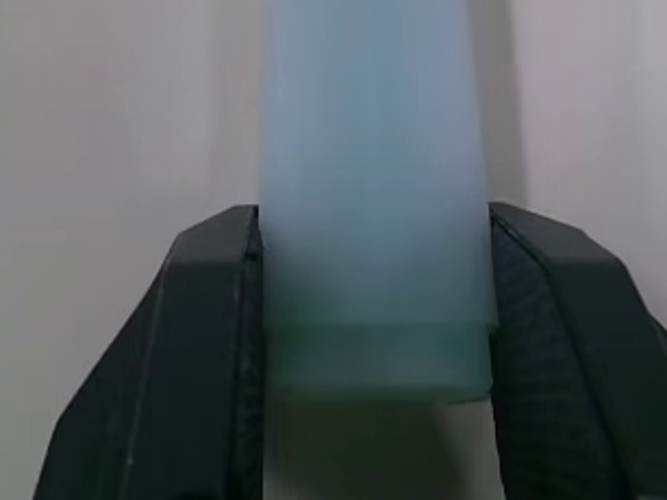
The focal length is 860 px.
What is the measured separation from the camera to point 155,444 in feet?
0.203

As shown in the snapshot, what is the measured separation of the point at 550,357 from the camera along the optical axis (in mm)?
71

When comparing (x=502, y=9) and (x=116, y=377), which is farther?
(x=502, y=9)

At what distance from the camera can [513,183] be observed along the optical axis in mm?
109

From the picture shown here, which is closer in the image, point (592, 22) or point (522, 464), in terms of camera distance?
point (522, 464)

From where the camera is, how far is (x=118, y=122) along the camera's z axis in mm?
115

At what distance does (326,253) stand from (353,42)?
0.023 metres

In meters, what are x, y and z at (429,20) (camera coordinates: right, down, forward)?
(0.010, -0.025, 0.091)

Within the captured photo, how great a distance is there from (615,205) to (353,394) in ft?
0.158

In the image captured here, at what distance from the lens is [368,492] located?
0.097 meters

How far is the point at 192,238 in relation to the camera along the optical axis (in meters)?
0.079

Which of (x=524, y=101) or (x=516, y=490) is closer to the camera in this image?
(x=516, y=490)

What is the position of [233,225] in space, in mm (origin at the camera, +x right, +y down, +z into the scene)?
(-10, -2, 82)

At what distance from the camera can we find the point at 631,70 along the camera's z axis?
120 millimetres

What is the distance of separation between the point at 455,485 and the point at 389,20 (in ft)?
0.167

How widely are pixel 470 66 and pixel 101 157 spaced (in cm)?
5.0

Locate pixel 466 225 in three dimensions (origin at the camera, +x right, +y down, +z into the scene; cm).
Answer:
(1.3, -0.3, 8.5)

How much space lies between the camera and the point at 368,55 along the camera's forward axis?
89mm

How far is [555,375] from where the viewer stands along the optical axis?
0.230 feet
